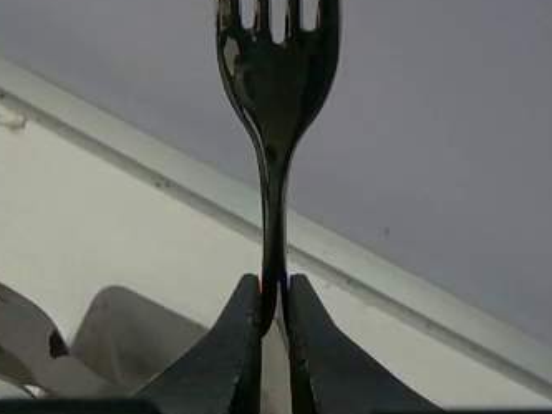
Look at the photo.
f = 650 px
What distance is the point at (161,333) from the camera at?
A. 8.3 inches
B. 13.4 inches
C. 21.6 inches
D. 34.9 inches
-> A
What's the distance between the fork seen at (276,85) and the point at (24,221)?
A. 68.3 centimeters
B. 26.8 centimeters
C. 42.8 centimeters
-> B
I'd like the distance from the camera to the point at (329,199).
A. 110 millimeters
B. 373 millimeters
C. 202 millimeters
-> B
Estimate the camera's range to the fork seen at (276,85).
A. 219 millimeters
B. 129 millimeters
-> B
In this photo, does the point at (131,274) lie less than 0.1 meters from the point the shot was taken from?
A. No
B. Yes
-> A
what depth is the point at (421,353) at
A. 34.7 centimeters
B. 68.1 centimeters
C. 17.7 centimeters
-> A
